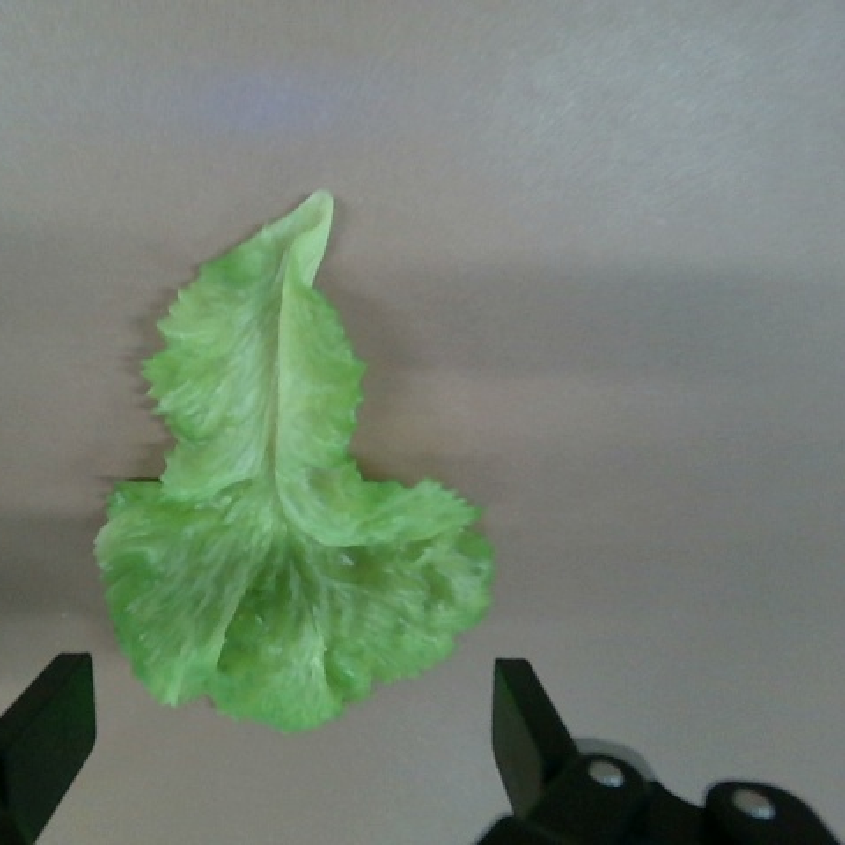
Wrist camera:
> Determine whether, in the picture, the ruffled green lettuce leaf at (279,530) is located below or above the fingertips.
Above
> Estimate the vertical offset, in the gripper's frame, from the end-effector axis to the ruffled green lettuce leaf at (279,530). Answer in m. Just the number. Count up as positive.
0.023
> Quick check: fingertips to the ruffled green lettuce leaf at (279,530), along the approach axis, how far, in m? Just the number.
0.047
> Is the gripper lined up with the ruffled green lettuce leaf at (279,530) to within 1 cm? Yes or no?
No
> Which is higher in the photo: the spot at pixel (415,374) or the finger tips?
The spot at pixel (415,374)
